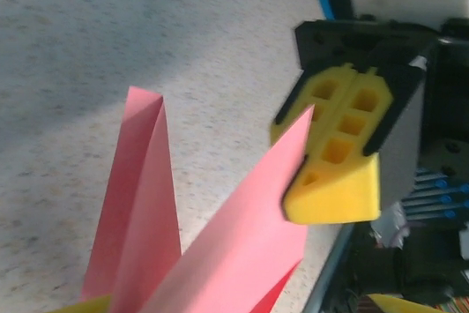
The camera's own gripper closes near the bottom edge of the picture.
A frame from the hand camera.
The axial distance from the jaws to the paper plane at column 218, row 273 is 7 millimetres.
